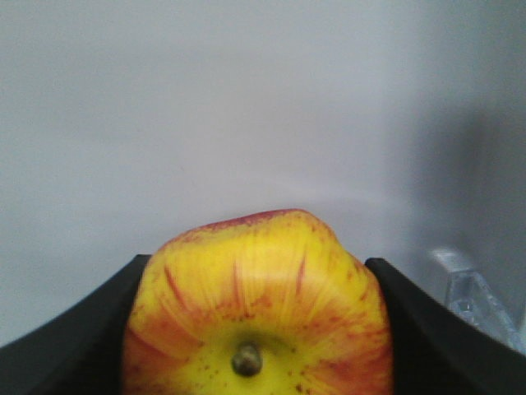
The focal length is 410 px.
Question: Current distance from fingertips to the apple at (255, 304)? Round it.
Answer: 4 centimeters

